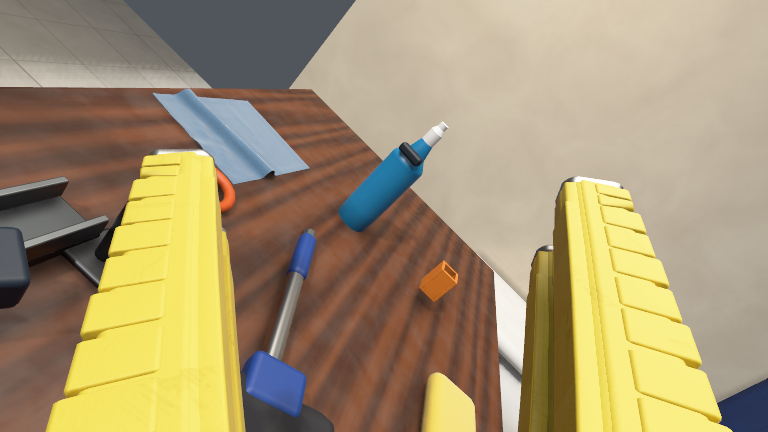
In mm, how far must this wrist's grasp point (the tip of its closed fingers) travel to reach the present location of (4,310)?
338

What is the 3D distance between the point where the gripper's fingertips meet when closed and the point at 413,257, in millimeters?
772

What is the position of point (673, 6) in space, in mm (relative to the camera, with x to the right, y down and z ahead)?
(1171, -847, 1627)

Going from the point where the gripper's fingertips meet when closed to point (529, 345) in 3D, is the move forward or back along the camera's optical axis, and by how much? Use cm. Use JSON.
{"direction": "back", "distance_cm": 2.6}

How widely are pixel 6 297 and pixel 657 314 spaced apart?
14.33 inches

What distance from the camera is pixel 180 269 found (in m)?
0.084

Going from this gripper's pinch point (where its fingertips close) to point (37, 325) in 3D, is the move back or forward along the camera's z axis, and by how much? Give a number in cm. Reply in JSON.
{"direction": "forward", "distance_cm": 16.7}

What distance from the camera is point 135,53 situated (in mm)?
2286

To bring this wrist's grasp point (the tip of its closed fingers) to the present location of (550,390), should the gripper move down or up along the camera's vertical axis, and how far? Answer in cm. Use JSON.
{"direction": "down", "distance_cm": 4.4}

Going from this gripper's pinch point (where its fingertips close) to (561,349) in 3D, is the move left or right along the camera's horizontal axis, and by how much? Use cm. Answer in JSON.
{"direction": "right", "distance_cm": 3.7}

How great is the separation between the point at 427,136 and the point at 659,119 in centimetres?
154.5

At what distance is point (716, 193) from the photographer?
1.785m

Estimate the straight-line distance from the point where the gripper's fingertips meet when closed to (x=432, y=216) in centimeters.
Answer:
108.3

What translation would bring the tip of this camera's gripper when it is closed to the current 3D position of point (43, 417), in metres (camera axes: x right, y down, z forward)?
(-0.238, 0.140, 0.132)

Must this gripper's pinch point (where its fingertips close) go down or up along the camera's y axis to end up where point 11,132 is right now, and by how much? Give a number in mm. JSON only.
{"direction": "up", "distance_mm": 86}

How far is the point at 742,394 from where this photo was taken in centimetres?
199.7

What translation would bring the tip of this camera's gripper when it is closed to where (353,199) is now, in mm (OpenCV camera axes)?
(-60, -32, 633)

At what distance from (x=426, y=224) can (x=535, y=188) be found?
1044 millimetres

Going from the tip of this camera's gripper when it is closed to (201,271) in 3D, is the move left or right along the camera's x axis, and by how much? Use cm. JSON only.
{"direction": "left", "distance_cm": 4.0}

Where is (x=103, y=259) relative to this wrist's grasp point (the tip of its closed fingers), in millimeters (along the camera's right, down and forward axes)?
(-264, 41, 229)
